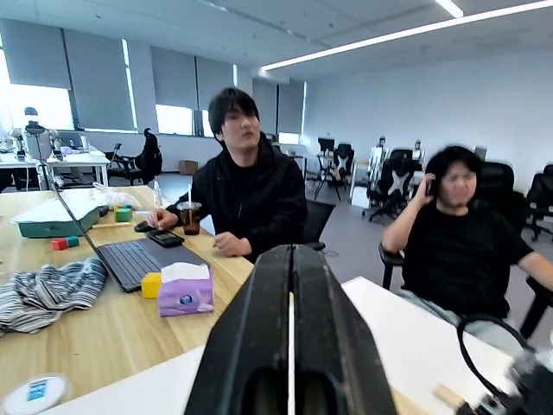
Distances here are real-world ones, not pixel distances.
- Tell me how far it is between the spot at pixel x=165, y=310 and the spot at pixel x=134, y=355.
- 4.4 inches.
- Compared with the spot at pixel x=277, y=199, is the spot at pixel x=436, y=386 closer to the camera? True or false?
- True.
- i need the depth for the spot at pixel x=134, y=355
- 18.4 inches.
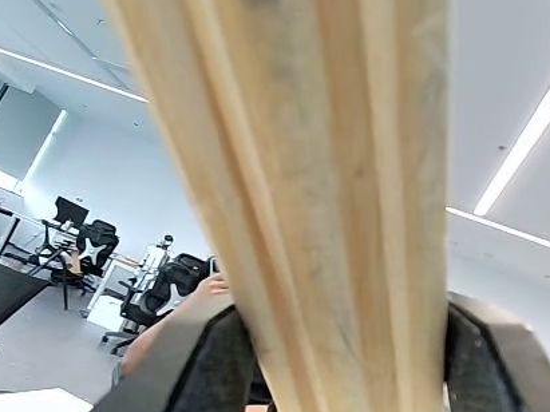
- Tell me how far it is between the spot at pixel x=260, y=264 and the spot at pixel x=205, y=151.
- 0.8 inches.
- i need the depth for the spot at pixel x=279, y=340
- 3.2 inches.
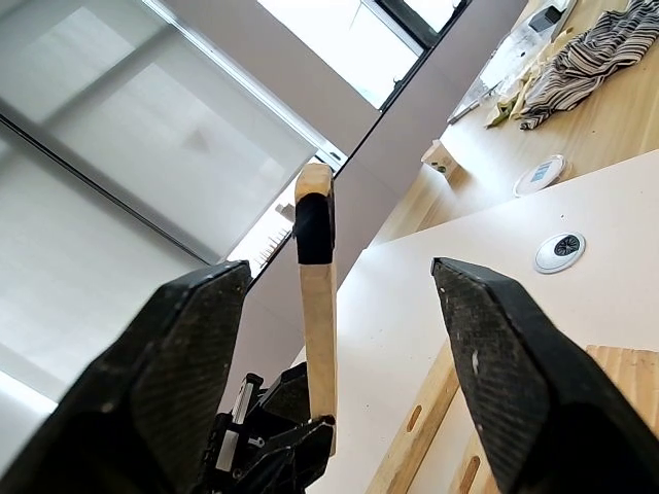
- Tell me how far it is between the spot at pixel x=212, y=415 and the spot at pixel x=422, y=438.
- 12.6 inches.
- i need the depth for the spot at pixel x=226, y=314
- 3.4 inches.
